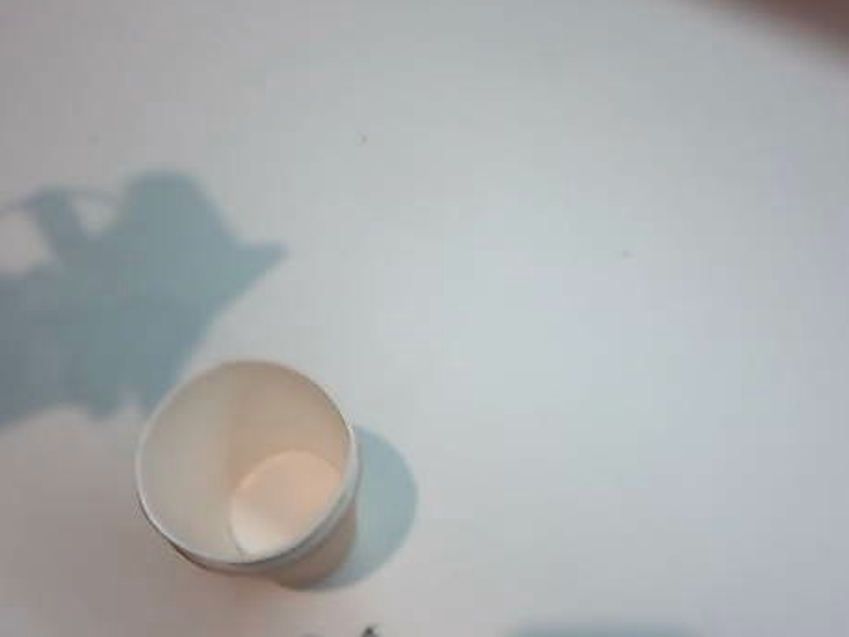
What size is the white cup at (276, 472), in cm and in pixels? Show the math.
Actual size: about 8.0 cm
Opposite edges: (137, 452), (358, 484)
Size in pixels = sqrt((358 - 137)^2 + (484 - 452)^2) = 223 px
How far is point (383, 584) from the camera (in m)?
0.383
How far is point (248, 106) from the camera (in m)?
0.516
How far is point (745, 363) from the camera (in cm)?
42.5
